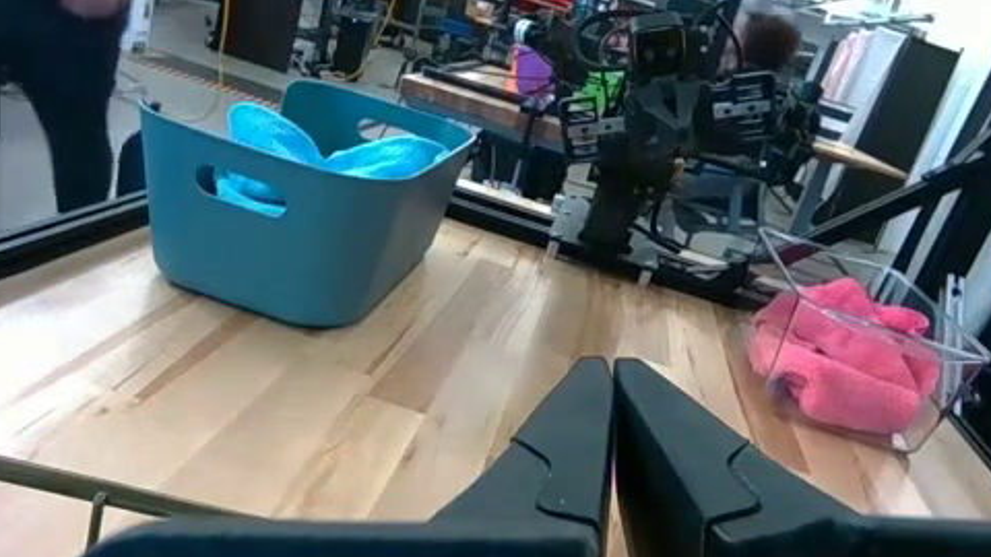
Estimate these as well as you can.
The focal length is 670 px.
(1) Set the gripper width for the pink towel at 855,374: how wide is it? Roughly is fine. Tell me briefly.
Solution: roughly 0.16 metres
